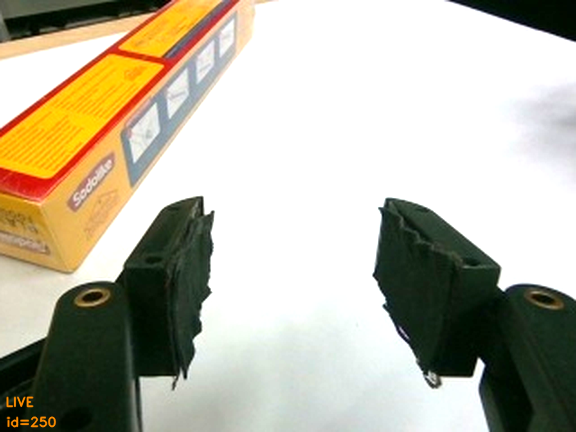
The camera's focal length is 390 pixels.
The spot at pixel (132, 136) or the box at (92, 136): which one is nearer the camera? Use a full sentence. When the spot at pixel (132, 136) and the box at (92, 136) are compared by distance to the camera, the closer is the box at (92, 136).
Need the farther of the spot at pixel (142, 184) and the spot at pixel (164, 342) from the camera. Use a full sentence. Comparing how far the spot at pixel (142, 184) and the spot at pixel (164, 342) are from the camera, the farther is the spot at pixel (142, 184).
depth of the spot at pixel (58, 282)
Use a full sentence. Judging by eye, the spot at pixel (58, 282) is 7 inches from the camera.
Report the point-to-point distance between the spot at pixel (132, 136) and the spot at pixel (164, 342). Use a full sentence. The distance separating the spot at pixel (132, 136) and the spot at pixel (164, 342) is roughly 7 inches.
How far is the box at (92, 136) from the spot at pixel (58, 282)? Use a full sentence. distance from the box at (92, 136) to the spot at pixel (58, 282) is roughly 3 inches
